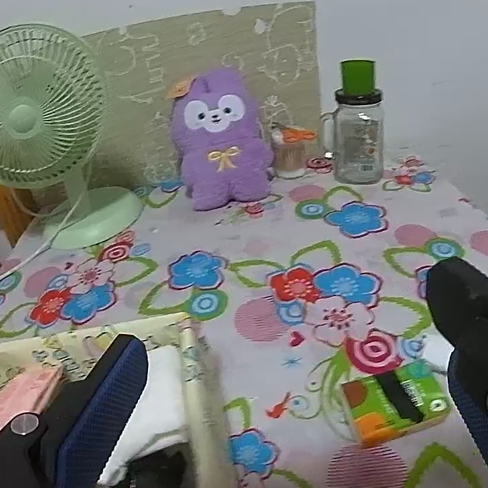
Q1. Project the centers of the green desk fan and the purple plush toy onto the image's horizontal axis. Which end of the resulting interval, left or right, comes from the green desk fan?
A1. Left

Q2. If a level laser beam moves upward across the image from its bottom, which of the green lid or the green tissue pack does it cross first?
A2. The green tissue pack

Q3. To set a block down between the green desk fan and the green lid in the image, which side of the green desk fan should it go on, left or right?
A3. Right

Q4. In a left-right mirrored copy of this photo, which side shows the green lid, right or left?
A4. Left

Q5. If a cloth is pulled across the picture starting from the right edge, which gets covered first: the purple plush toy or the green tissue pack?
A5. The green tissue pack

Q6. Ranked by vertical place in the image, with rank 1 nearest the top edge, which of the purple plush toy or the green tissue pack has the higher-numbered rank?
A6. The green tissue pack

